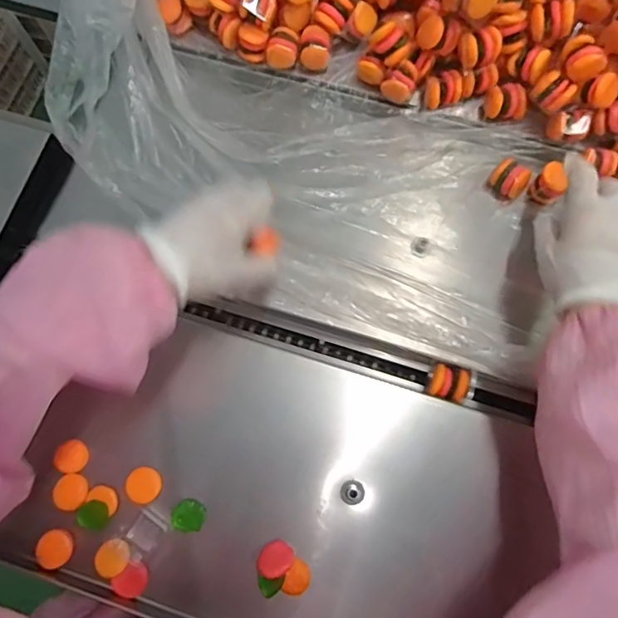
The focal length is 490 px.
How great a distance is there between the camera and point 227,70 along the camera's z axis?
1.650 feet

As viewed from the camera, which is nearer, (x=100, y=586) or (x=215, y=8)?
(x=100, y=586)

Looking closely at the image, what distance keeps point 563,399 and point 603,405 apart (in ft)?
0.078

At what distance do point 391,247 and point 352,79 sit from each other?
0.592ft

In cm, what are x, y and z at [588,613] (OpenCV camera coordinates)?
(15.4, 16.7, 27.0)

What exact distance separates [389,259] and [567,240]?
15.2cm

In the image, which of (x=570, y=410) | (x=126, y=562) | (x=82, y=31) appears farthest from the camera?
(x=82, y=31)

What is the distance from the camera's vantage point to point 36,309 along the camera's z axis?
1.027 feet

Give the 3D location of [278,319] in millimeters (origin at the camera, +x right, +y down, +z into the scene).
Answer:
(-28, 10, 460)

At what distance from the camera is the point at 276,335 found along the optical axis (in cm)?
49.3

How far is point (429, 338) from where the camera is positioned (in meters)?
0.414

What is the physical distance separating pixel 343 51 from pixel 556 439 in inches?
16.21

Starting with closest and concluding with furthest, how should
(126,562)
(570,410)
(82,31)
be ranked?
(570,410) → (126,562) → (82,31)

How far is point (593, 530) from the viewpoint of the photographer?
295 mm

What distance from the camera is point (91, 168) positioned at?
18.05 inches

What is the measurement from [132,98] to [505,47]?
0.350m

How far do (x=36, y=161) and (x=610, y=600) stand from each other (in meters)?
0.559

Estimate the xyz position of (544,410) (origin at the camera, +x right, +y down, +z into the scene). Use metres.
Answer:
(0.164, 0.071, 0.342)

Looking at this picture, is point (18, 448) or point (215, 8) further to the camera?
point (215, 8)

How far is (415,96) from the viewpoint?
1.615 feet

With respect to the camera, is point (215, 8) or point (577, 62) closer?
point (577, 62)

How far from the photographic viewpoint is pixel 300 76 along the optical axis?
0.500 m

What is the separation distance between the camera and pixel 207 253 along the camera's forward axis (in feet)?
1.145
